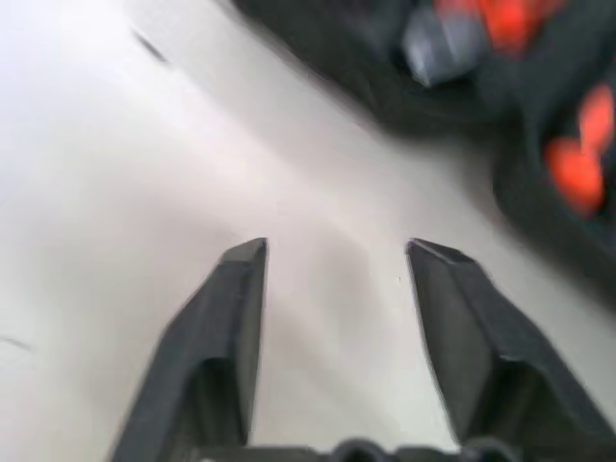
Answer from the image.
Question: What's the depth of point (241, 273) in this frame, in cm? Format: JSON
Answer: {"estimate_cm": 7.5}

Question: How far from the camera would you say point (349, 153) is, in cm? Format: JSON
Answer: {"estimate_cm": 14.0}

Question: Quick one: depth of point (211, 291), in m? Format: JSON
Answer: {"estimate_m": 0.070}

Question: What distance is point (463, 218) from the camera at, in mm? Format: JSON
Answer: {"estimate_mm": 136}

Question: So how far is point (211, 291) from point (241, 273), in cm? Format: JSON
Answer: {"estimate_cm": 0.7}

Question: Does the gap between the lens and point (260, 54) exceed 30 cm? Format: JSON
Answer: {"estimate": false}

